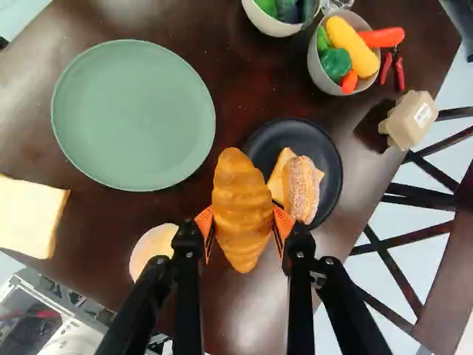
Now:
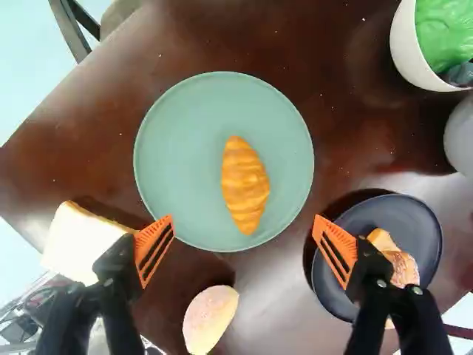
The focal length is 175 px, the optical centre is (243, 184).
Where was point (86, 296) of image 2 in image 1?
on the gripper
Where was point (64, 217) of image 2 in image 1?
out of view
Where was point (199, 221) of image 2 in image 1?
[127, 168]
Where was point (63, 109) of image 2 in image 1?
out of view
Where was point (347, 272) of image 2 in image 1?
moved
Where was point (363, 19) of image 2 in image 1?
out of view
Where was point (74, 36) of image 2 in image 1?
out of view
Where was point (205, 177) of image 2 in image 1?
[125, 128]
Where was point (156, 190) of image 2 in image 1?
[79, 145]
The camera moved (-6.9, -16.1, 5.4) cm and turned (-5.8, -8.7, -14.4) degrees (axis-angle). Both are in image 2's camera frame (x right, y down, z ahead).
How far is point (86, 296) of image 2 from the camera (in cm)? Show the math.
Match in image 1: it moves with the camera, so can't triangulate
Depth by eye ≈ 10.0 cm
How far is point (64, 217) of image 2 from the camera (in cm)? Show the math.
Match in image 1: out of view, so can't triangulate
Depth by eye ≈ 24.2 cm
